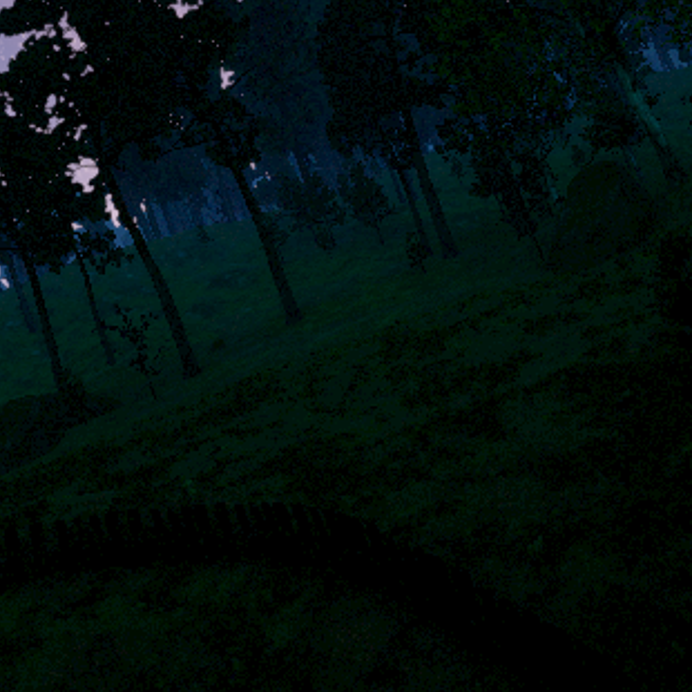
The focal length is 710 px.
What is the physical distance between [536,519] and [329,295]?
49.1 m

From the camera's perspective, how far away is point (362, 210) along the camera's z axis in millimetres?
73580

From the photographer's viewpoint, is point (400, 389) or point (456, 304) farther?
point (456, 304)

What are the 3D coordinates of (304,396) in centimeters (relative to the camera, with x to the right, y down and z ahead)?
(-173, 198, 3041)

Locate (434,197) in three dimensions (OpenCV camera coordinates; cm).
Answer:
(780, -1319, 6200)

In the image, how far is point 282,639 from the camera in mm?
13265

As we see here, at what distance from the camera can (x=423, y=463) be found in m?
18.2

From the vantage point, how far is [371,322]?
144 ft

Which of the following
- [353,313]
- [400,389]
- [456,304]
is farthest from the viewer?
[353,313]

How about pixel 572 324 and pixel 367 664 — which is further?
pixel 572 324

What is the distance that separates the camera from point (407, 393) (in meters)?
24.8

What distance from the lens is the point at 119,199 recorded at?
48455 mm

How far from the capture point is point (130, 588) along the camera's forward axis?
16352 mm

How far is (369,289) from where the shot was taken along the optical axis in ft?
193

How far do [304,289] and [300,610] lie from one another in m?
56.6

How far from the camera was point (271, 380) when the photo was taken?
37.0m

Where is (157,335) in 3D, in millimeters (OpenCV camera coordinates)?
(-18633, -1183, 70731)

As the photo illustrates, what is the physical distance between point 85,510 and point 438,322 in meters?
20.3

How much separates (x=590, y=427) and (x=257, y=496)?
841 centimetres

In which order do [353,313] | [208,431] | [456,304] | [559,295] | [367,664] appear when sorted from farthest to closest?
[353,313] > [456,304] > [559,295] > [208,431] > [367,664]

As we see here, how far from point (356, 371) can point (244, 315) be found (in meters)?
38.4

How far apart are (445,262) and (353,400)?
3516 centimetres

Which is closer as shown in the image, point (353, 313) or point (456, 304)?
point (456, 304)
